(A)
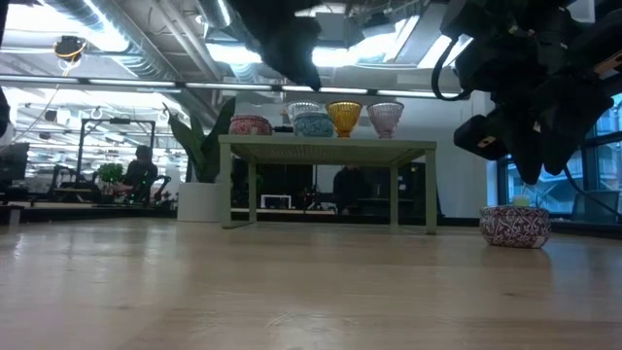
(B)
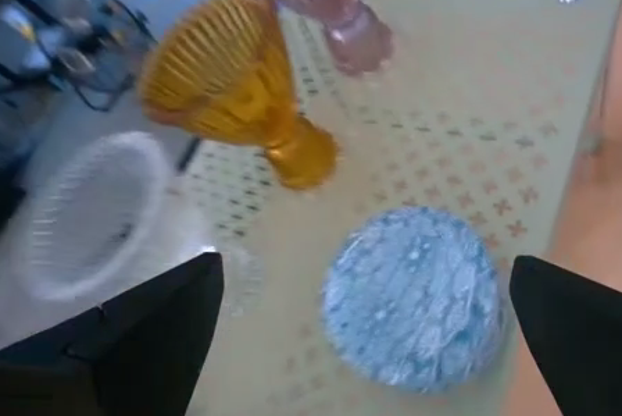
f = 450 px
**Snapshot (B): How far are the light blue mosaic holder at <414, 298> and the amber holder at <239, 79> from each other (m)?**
about 0.106 m

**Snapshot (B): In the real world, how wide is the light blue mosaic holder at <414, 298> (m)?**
about 0.061 m

